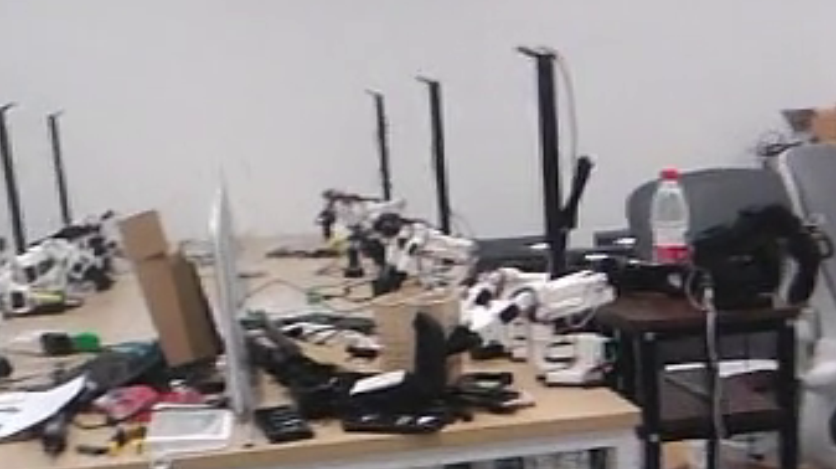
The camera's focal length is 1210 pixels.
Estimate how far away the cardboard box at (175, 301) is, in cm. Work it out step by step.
True size ≈ 28.7 cm
Endpoints: (143, 214), (198, 361)
Size in the image = √((198 − 143)² + (361 − 214)²) = 157 px
Distance = focal length × true size / size in the image = 1210 × 28.7 / 157 = 221.2 cm
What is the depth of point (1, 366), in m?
2.434
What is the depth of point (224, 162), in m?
4.898
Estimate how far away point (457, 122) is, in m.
4.919
